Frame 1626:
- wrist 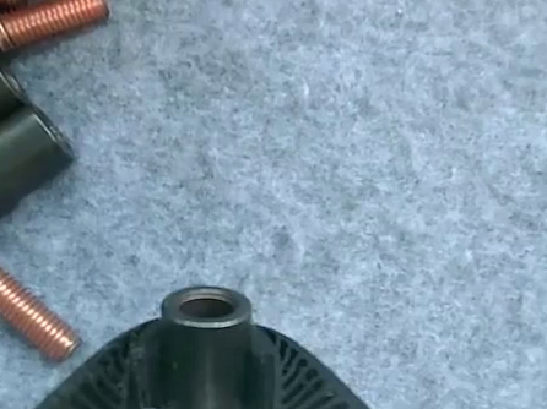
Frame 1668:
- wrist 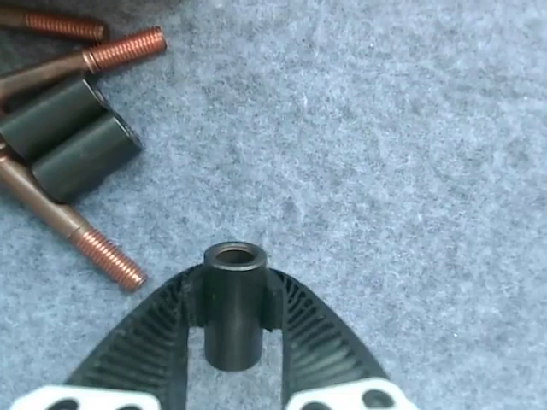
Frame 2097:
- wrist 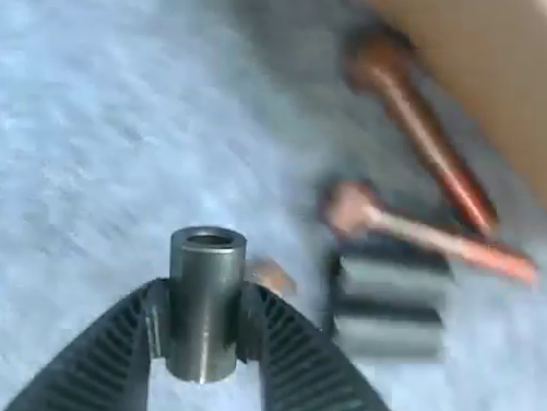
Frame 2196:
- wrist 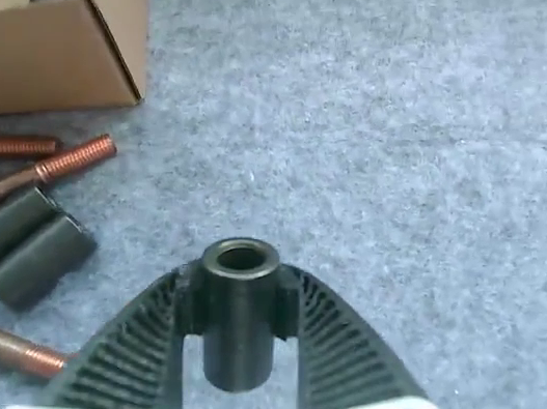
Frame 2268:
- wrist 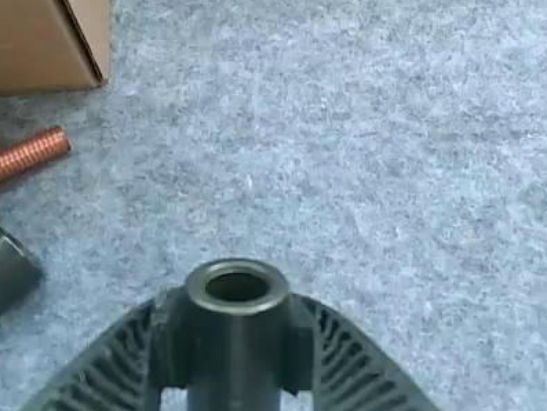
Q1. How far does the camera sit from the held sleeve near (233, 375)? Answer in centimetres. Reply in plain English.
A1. Looks like 11.2 centimetres.

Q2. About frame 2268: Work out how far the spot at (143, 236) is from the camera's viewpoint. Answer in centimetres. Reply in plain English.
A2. About 19.1 centimetres from the camera.

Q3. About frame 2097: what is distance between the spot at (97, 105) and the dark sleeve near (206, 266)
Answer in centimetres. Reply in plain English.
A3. Roughly 6.5 centimetres in a straight line.

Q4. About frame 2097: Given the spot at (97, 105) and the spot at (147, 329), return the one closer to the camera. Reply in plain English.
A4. Should be the spot at (147, 329).

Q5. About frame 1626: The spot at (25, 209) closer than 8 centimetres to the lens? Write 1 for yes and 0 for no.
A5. 0

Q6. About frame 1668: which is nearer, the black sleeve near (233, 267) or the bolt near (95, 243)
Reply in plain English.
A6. Pretty sure it's the black sleeve.

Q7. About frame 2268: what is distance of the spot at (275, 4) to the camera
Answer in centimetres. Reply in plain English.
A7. Approximately 21.5 centimetres.

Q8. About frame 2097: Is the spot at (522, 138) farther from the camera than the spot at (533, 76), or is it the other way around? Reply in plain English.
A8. The spot at (522, 138) is farther.

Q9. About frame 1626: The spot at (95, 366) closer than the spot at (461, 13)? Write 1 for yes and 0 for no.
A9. 1

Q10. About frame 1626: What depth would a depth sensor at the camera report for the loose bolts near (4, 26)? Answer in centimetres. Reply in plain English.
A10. Depth: 14.4 centimetres.

